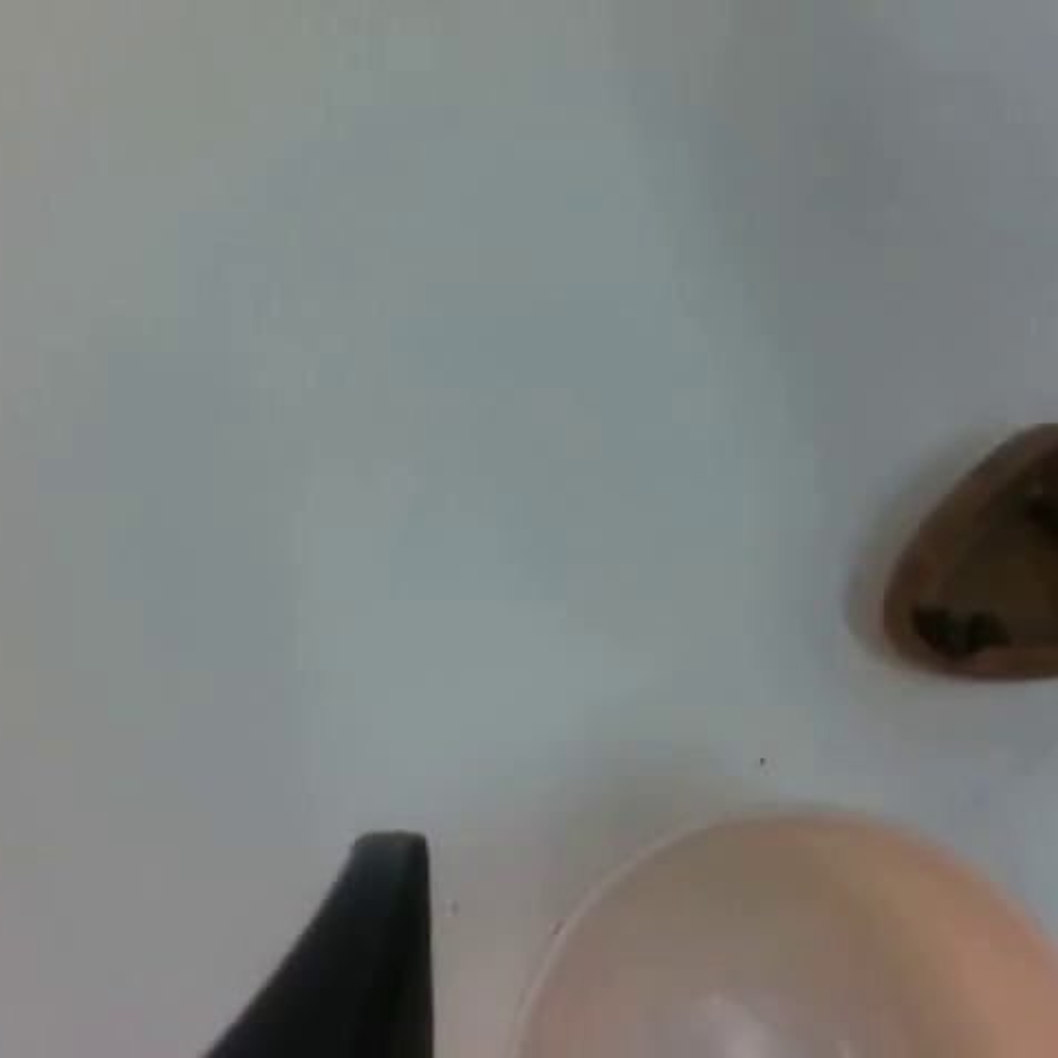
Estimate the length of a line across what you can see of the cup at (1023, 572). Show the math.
Actual span ≈ 7.4 cm
Endpoints: (1023, 430), (1023, 679)
Apparent span = 679 - 430 = 249 px
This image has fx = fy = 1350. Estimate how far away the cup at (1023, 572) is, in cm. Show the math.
Distance = focal length × actual span / apparent span = 1350 × 7.4 / 249 = 40.1 cm
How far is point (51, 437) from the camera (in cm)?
37.5
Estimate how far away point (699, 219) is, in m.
0.436
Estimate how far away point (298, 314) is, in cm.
40.0
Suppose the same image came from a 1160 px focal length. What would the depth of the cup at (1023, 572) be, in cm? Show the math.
Distance = focal length × actual span / apparent span = 1160 × 7.4 / 249 = 34.5 cm
